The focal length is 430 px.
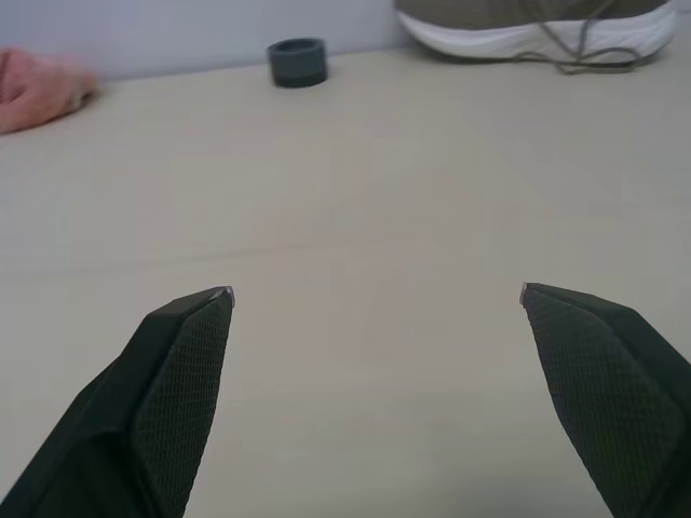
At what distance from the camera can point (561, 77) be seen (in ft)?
1.354

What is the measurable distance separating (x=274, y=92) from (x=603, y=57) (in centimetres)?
33.3

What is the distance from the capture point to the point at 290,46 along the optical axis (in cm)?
48.5

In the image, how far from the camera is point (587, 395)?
3.01 inches

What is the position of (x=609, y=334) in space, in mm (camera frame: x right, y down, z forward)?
(44, 12, 71)

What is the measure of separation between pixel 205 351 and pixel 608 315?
74 mm

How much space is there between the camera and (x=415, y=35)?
18.55 inches

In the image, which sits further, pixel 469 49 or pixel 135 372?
pixel 469 49

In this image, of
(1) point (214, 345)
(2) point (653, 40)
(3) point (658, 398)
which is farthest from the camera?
(2) point (653, 40)

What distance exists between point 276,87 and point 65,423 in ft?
1.540

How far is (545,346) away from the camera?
0.305 feet

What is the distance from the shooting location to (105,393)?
0.061 meters

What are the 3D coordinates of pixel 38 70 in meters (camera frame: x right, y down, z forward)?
(-0.325, -0.201, 0.445)

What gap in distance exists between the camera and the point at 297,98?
44.3 centimetres

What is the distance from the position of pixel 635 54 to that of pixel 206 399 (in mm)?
491

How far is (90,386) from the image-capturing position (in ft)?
0.208

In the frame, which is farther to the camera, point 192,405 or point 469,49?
point 469,49

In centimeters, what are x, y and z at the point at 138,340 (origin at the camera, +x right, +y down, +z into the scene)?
(-3.4, 1.3, 7.0)

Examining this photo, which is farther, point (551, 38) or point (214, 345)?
point (551, 38)

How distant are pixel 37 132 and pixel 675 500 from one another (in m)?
0.569

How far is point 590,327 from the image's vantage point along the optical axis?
2.99 inches

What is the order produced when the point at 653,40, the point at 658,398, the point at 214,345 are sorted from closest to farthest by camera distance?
the point at 658,398 < the point at 214,345 < the point at 653,40

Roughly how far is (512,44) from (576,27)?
0.192 ft
